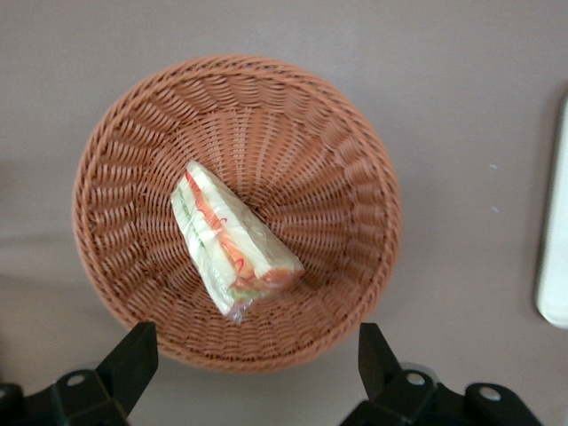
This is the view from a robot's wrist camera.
The basket width, in inches? Reply in plain English.

From the image, the width of the basket is estimated at 11.4 inches.

distance from camera to the basket, in inches? Reply in plain English.

The basket is at a depth of 13.3 inches.

i need the depth for the sandwich
In inches, please. Reply in plain English.

Relative to the camera, the sandwich sits at a depth of 10.1 inches.

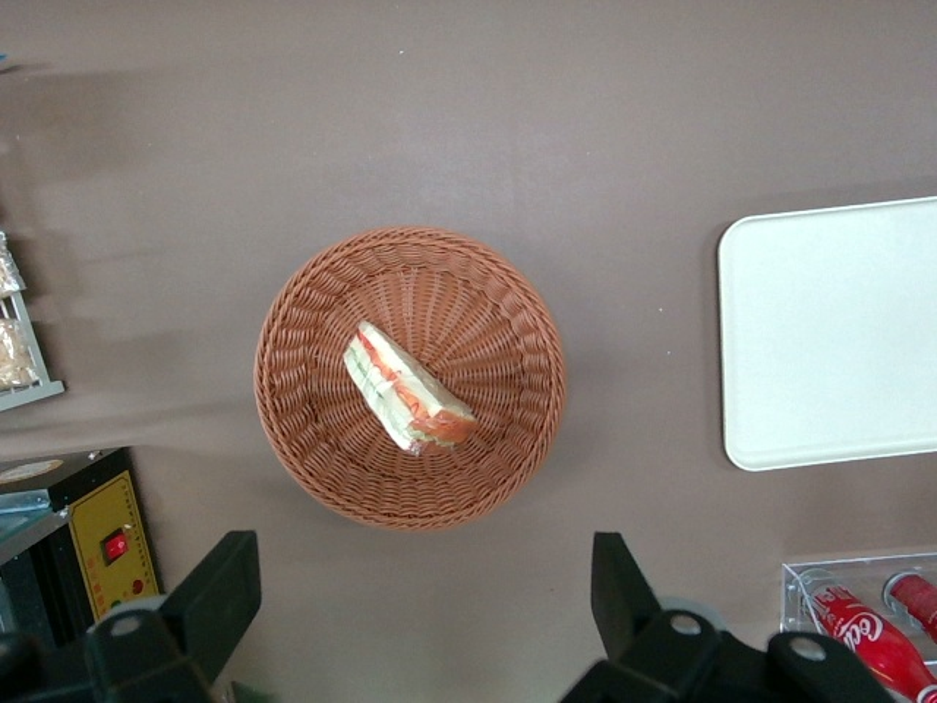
distance from camera to the basket, in inches? Reply in plain English.

The basket is at a depth of 22.1 inches.

i need the depth for the sandwich
In inches, please. Reply in plain English.

Relative to the camera, the sandwich sits at a depth of 19.0 inches.

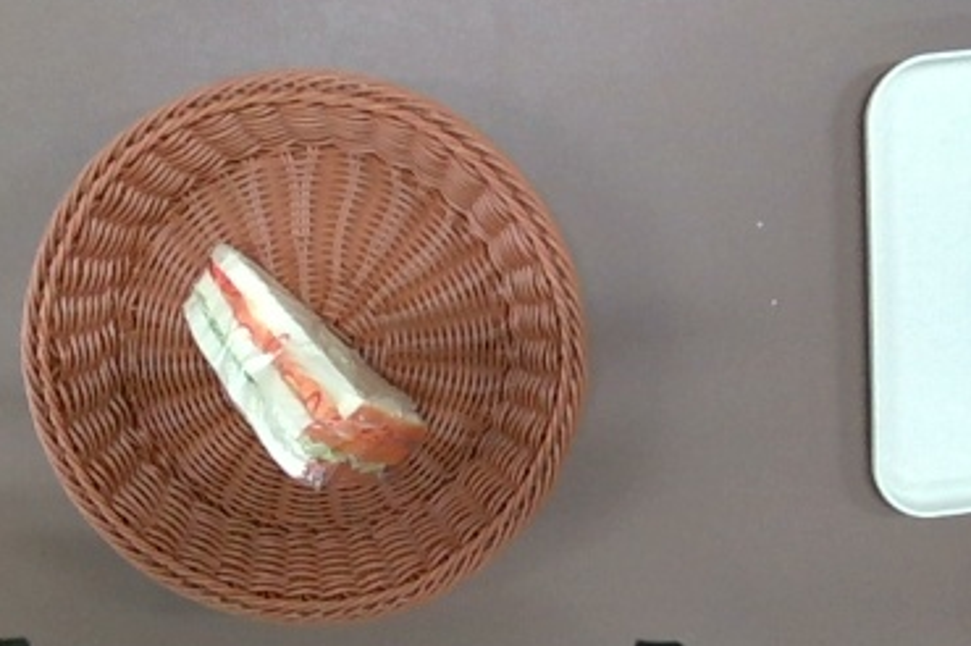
distance from camera to the basket, in inches? Reply in plain English.

The basket is at a depth of 21.8 inches.

i need the depth for the sandwich
In inches, please. Reply in plain English.

Relative to the camera, the sandwich sits at a depth of 18.9 inches.

